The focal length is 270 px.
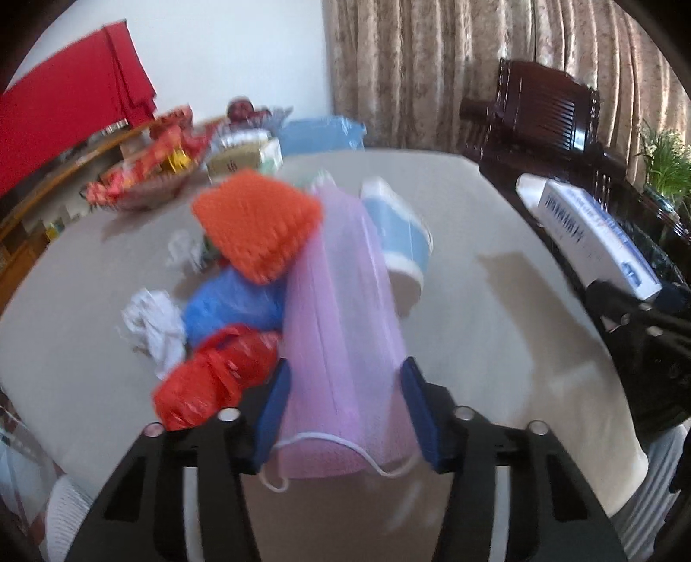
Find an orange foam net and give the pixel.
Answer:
(259, 225)

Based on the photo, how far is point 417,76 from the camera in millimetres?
1438

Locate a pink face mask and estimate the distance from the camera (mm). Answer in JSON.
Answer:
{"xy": [341, 324], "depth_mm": 127}

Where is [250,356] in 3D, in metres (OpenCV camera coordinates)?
(-0.051, 0.033, 0.131)

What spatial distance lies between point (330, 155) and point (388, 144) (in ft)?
6.131

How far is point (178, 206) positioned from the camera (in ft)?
1.240

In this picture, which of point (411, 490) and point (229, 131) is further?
point (229, 131)

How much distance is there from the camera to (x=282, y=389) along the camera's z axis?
0.102 metres

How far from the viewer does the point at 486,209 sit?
0.295 metres

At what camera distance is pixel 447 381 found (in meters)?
0.149

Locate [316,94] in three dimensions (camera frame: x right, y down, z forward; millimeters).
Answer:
(-267, -1823, 1907)

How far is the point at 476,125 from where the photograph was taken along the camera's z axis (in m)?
0.969

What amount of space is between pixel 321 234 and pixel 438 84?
205.6 cm

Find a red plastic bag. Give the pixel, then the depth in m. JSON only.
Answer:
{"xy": [216, 381], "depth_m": 0.114}

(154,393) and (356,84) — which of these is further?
(356,84)

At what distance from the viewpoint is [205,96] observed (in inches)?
47.04

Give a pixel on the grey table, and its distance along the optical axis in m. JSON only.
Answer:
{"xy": [474, 208], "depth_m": 0.297}

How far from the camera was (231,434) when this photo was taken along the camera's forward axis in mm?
66

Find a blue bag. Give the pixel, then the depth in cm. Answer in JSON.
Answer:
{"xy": [233, 303], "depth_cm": 14.3}

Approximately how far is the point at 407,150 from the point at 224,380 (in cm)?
225.5

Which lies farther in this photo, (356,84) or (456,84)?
(356,84)

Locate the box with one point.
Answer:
[591, 234]

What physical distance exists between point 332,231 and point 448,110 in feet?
6.622
